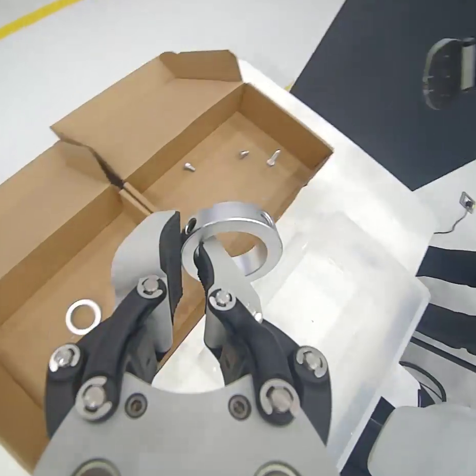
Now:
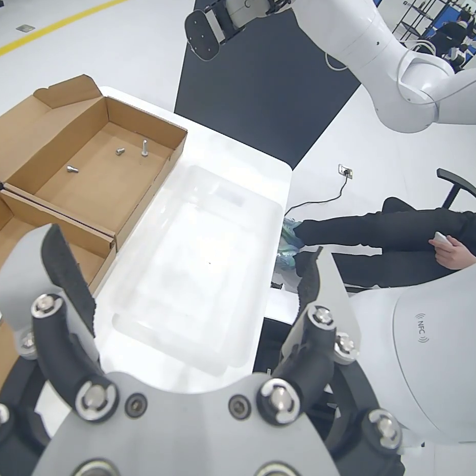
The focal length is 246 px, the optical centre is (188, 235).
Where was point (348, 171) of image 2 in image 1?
[470, 203]
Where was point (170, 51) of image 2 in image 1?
[301, 3]
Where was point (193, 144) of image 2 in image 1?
[328, 160]
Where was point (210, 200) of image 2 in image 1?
[332, 241]
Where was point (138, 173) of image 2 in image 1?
[258, 187]
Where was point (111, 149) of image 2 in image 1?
[233, 148]
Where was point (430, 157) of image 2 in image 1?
out of view
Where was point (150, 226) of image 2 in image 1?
hidden
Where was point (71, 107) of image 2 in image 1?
[201, 86]
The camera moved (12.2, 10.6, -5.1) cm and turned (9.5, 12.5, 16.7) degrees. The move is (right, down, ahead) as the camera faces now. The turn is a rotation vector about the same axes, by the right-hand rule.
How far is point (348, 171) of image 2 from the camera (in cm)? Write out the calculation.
In image 1: (470, 203)
Lens distortion: too large to triangulate
Depth by eye ≈ 194.4 cm
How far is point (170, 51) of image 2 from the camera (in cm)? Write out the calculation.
In image 1: (301, 3)
Lens distortion: too large to triangulate
Depth by eye ≈ 235.4 cm
